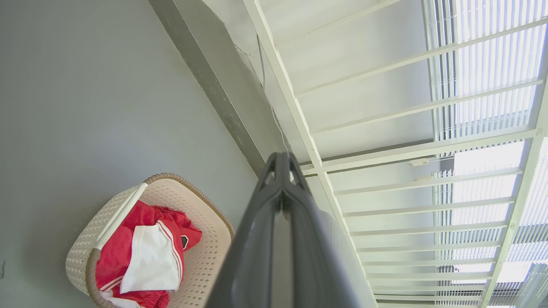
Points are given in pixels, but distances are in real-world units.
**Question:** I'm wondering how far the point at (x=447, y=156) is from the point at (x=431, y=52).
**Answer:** Approx. 47.5 centimetres

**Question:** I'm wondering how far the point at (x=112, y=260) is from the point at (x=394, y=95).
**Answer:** Approx. 100.8 centimetres

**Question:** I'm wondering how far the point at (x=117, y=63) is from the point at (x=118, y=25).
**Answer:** Approx. 11.0 centimetres

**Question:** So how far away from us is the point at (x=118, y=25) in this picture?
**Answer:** Approx. 50.8 centimetres

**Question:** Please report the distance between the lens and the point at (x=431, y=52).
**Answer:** Approx. 70.5 centimetres

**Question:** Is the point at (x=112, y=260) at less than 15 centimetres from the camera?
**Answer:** No

